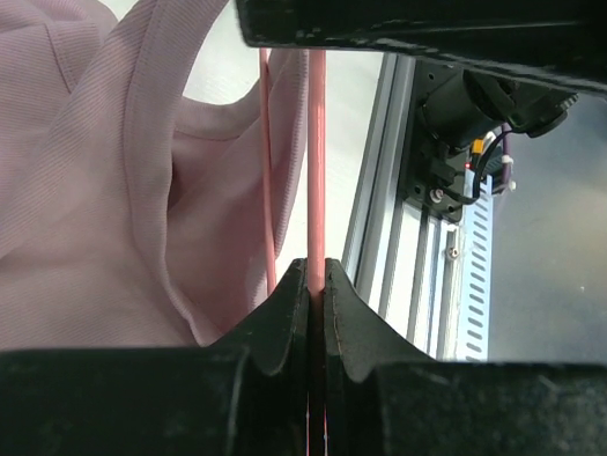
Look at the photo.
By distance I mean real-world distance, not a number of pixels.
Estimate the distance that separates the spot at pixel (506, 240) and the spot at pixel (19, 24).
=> Around 42.9 cm.
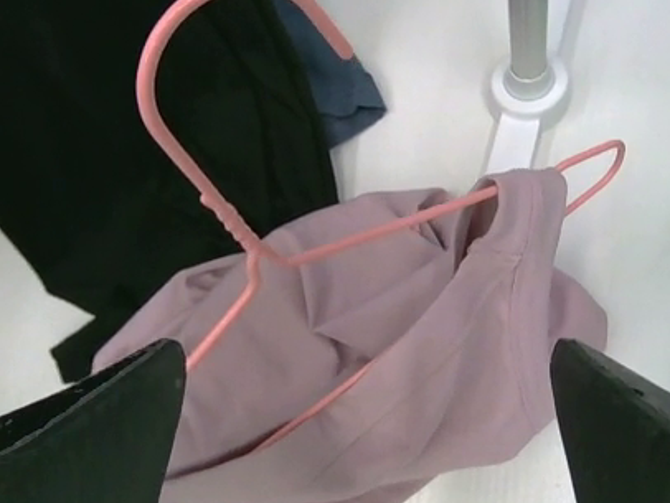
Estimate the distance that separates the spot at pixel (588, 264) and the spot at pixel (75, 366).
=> Around 37.6 cm.
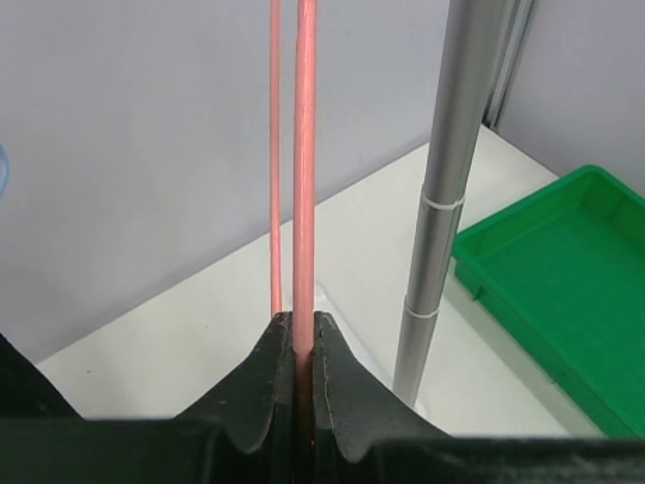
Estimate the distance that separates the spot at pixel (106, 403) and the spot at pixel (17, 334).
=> Around 12.5 cm.
